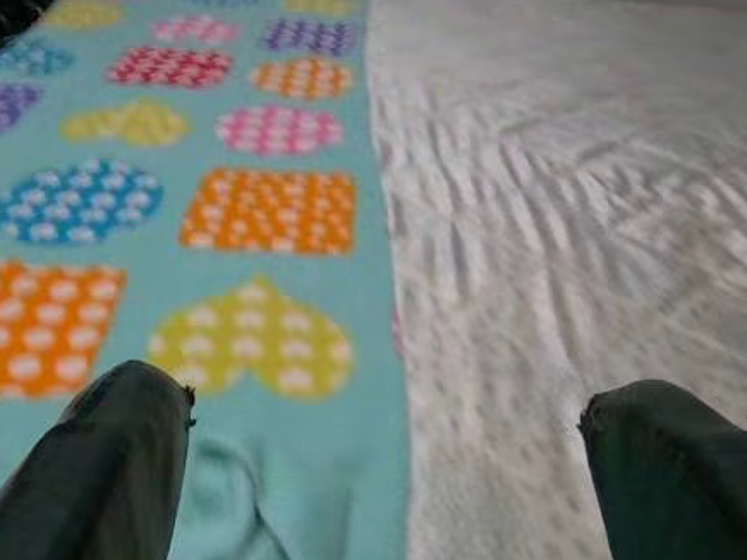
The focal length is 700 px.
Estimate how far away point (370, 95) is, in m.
0.831
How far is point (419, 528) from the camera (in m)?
0.358
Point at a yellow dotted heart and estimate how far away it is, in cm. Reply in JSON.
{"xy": [255, 330], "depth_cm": 46.6}
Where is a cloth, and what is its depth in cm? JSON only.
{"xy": [148, 184], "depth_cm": 61.6}
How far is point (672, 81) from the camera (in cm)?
94.2
